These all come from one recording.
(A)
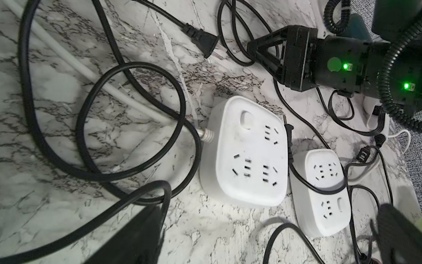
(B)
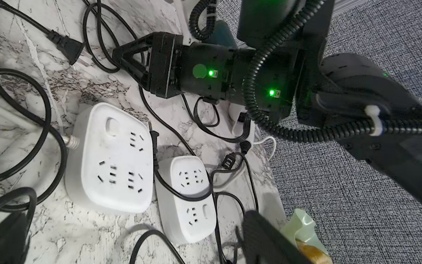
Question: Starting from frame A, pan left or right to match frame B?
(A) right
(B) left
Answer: (A)

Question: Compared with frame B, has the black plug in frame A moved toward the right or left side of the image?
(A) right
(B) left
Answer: (A)

